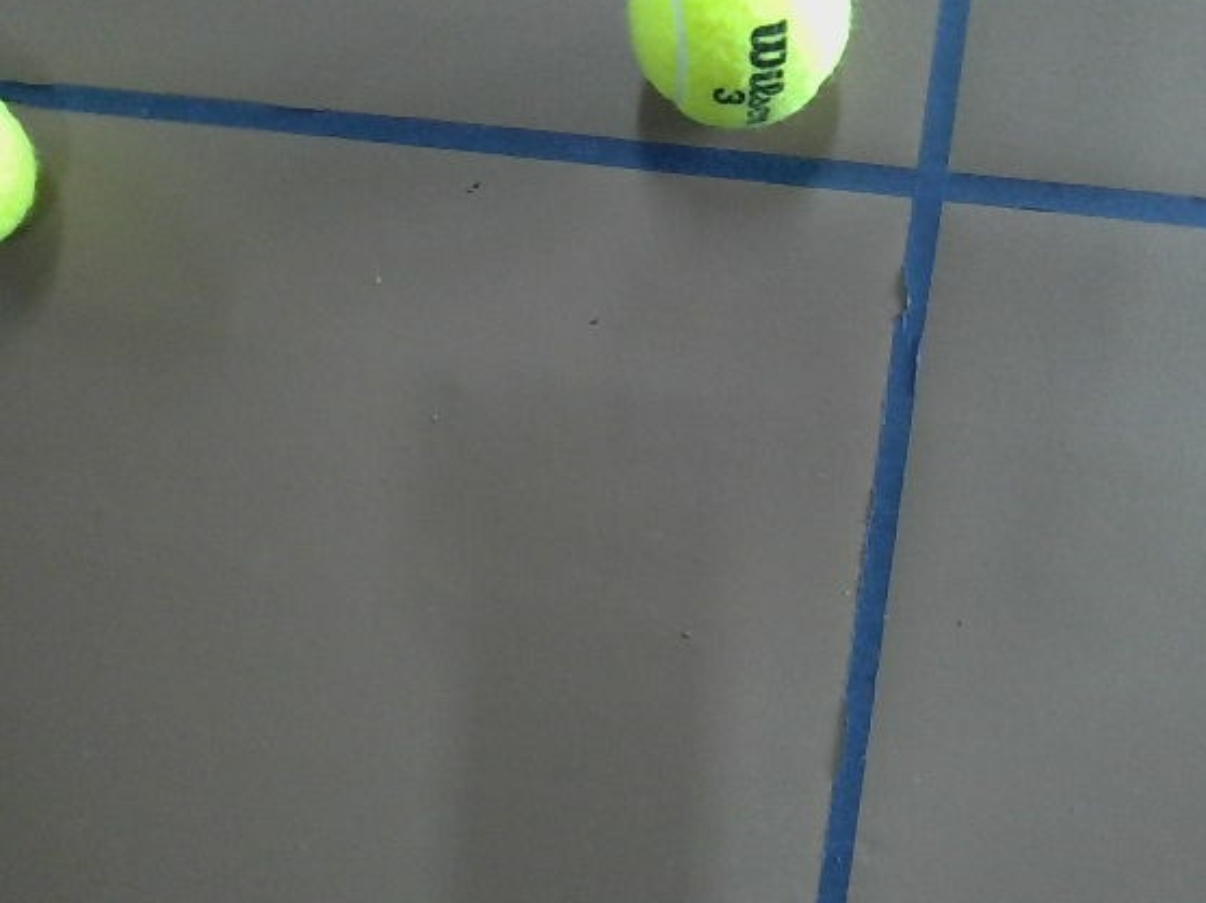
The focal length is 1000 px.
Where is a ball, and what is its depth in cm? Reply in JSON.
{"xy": [739, 20], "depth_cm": 28.5}
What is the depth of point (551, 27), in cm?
35.7
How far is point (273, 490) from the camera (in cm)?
37.1
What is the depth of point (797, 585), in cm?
35.0
